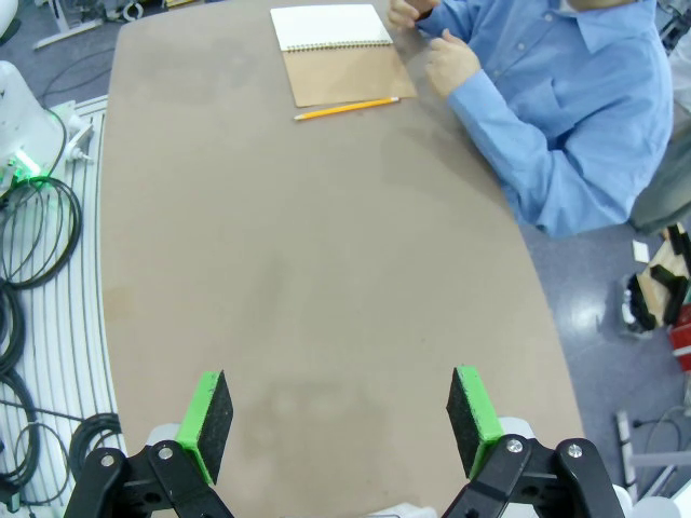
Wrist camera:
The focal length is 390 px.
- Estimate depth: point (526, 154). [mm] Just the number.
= 505
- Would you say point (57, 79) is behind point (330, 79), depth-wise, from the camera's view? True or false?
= True
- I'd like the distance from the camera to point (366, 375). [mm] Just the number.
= 456
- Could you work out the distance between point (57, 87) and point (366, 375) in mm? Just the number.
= 2245
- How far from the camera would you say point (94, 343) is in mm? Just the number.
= 538
